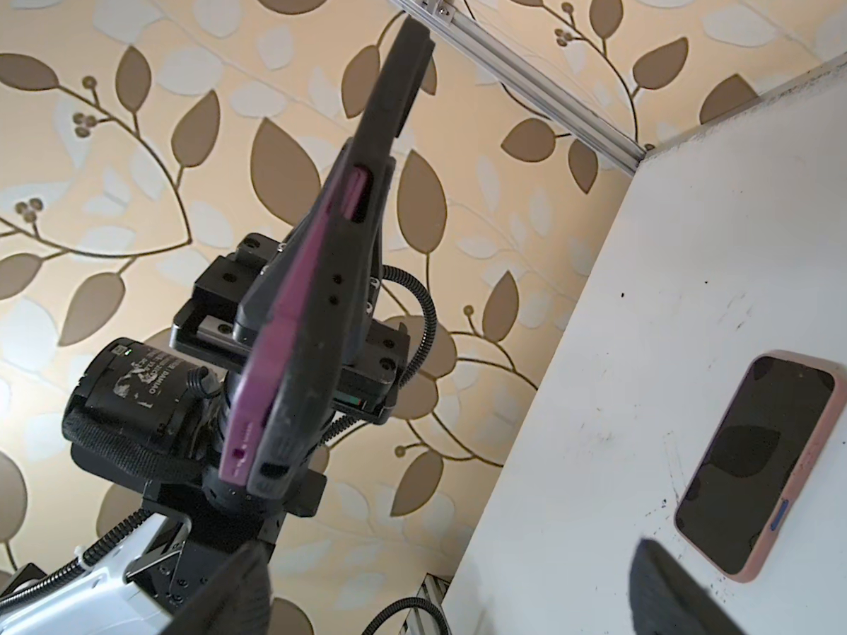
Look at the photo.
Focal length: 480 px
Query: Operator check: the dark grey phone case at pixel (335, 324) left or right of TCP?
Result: Left.
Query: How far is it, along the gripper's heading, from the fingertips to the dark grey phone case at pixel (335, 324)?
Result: Around 24 millimetres to go.
